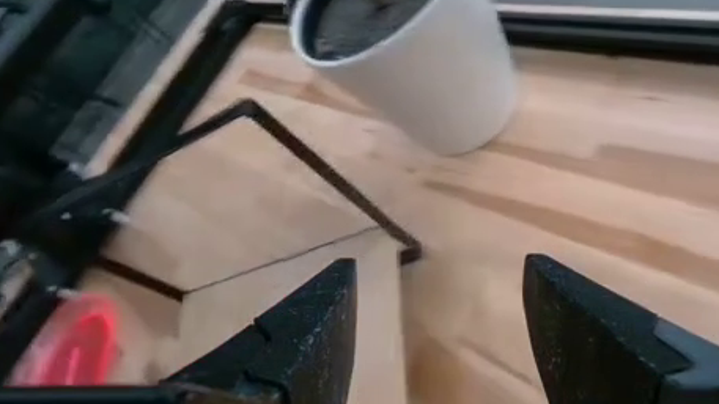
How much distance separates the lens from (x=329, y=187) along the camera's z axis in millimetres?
462

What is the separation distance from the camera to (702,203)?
0.902 ft

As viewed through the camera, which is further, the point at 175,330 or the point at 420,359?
the point at 175,330

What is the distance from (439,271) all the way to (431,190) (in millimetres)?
68

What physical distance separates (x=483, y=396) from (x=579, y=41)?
261 millimetres

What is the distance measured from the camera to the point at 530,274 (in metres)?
0.10

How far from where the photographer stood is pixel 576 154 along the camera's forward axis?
0.34 meters

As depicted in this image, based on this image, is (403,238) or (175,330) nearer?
(403,238)

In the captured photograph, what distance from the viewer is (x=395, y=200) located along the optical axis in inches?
16.13

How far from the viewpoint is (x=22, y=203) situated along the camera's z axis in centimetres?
59.7

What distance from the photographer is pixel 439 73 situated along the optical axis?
30.8cm

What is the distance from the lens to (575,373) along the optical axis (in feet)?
0.26

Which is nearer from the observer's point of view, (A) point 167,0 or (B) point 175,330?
(B) point 175,330

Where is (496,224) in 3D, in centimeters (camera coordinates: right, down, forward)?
(9.5, 1.5, 34.7)

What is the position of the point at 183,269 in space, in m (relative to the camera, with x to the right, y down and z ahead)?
(-0.178, 0.069, 0.530)

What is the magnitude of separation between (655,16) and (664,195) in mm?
135

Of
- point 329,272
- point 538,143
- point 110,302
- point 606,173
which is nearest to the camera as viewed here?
point 329,272

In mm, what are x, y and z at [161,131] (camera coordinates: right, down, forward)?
(-259, -93, 682)

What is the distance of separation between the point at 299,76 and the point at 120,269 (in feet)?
0.99

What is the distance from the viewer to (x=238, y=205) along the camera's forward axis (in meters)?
0.53

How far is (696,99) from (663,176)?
5.8 centimetres

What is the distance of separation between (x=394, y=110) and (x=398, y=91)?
0.98 inches

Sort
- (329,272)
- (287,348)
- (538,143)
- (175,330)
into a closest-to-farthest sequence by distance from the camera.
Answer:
(287,348)
(329,272)
(538,143)
(175,330)
